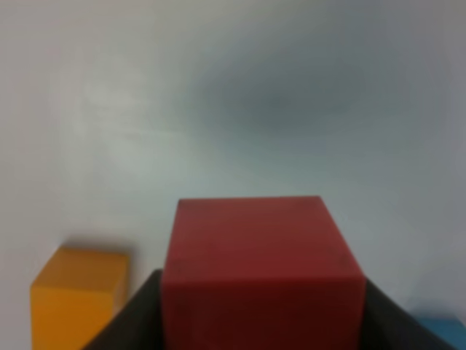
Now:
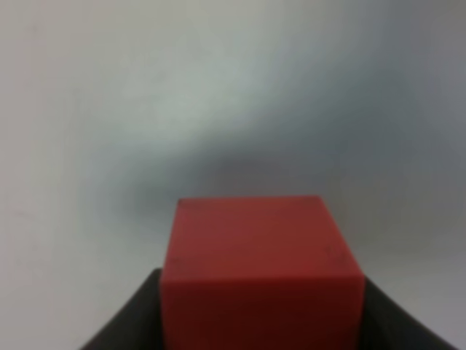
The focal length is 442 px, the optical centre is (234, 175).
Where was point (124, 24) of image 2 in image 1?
[5, 70]
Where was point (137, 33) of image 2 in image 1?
[15, 76]
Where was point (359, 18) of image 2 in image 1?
[160, 67]
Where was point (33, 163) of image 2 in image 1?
out of view
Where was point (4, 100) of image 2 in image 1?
out of view
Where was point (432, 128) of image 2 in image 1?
[214, 134]
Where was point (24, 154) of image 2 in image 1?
out of view
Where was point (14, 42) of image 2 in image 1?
out of view
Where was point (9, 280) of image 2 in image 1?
out of view
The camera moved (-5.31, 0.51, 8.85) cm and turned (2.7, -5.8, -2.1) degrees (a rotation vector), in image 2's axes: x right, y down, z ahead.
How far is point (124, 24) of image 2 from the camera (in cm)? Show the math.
In image 1: (5, 70)
Lens distortion: small
Corrected for the turn = (5, 70) rotated by (-2.7, 5.8, 2.1) degrees = (64, 89)
Disparity in y = 89 - 24 = 65 px
Pixels from centre = 89 - 175 = -86 px
Depth = (focal length * move down - pixels from centre * move ahead) / disparity = (442 * 0.51 - (-86) * 8.85) / 65 = (225.42 - (-761.1)) / 65 = 986.52 / 65 = 15.2 cm
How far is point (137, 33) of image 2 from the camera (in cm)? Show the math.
In image 1: (15, 76)
Lens distortion: small
Corrected for the turn = (15, 76) rotated by (-2.7, 5.8, 2.1) degrees = (73, 95)
Disparity in x = 73 - 137 = -64 px
Pixels from centre = 73 - 234 = -161 px
Depth = (focal length * move right - pixels from centre * move ahead) / disparity = (442 * (-5.31) - (-161) * 8.85) / (-64) = (-2347.02 - (-1424.85)) / (-64) = -922.17 / (-64) = 14.4 cm
